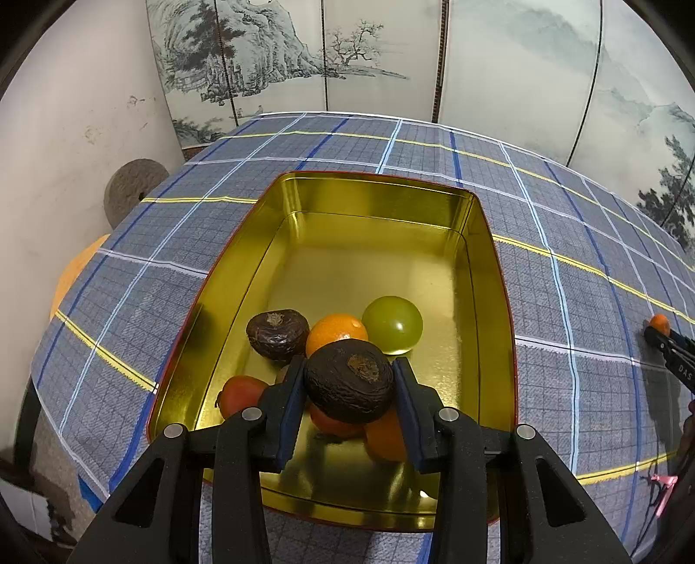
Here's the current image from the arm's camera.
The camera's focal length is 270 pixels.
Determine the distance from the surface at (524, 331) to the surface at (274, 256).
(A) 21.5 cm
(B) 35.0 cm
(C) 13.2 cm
(A) 21.5 cm
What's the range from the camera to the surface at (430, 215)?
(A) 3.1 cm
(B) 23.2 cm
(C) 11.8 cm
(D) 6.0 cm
(B) 23.2 cm
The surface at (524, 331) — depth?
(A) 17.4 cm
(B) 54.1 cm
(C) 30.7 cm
(A) 17.4 cm
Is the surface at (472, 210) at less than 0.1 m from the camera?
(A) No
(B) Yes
(A) No
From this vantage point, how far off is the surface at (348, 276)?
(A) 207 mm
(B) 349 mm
(A) 207 mm
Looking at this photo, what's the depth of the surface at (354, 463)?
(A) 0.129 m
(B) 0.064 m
(A) 0.129 m
